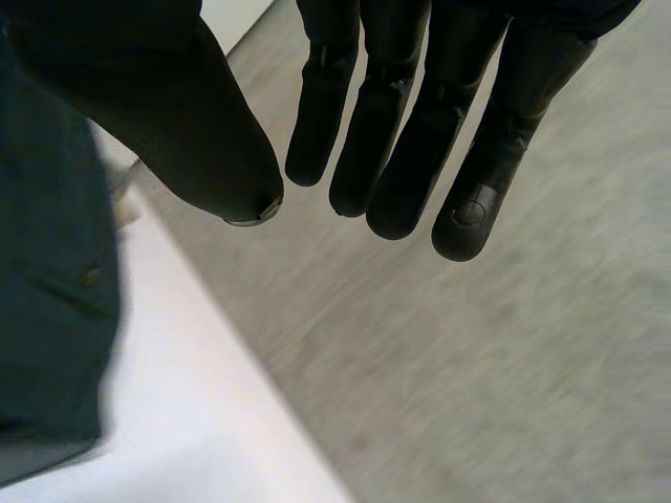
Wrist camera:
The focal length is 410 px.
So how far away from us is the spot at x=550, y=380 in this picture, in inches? 23.7 inches.
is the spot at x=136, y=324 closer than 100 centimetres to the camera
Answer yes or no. Yes.
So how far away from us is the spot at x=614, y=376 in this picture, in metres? 0.574 metres.
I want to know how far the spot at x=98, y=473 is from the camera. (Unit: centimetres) 39.5 centimetres.
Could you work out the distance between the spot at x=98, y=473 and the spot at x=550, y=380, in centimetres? 58.6 centimetres.
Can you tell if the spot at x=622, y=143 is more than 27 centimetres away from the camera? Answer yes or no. Yes.
